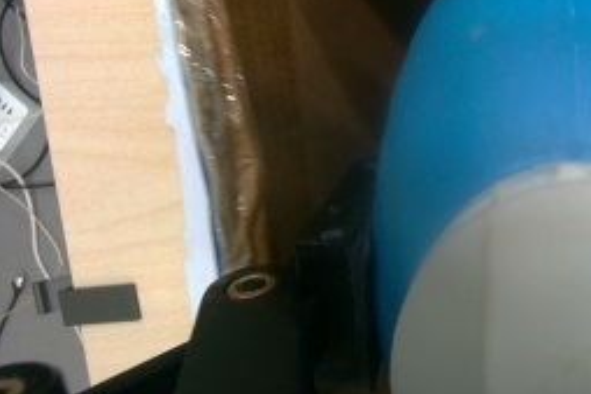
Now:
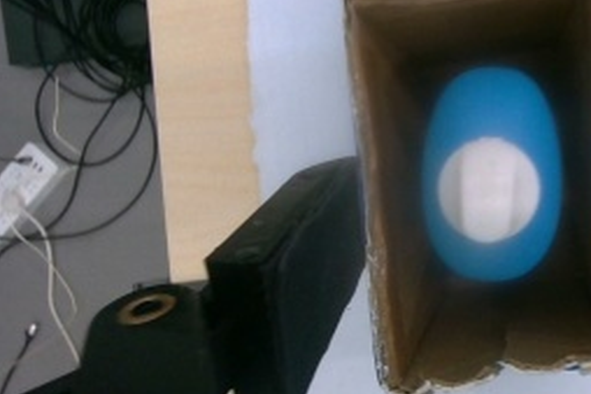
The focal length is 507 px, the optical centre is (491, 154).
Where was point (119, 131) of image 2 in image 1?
hidden
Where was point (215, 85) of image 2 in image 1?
[112, 7]
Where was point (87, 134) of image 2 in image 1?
hidden
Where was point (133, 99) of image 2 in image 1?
hidden
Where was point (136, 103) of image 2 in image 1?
hidden
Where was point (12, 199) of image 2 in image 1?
out of view
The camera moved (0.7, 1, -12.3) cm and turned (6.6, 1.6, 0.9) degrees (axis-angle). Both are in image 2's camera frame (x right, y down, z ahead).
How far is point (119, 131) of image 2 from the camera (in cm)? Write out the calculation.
Match in image 1: hidden, so can't triangulate
Estimated depth ≈ 105.7 cm
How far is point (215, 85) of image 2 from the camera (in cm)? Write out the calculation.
Match in image 1: (112, 7)
Lens distortion: small
Corrected for the turn = (112, 7) rotated by (-6.6, -1.6, -0.9) degrees = (98, 72)
Parallax in x = 98 - 215 = -117 px
Pixels from centre = 98 - 491 = -393 px
Depth = (focal length × move right - pixels from centre × move ahead) / parallax = (507 × 0.7 - (-393) × (-12.3)) / (-117) = (354.9 - 4833.9) / (-117) = -4479 / (-117) = 38.3 cm
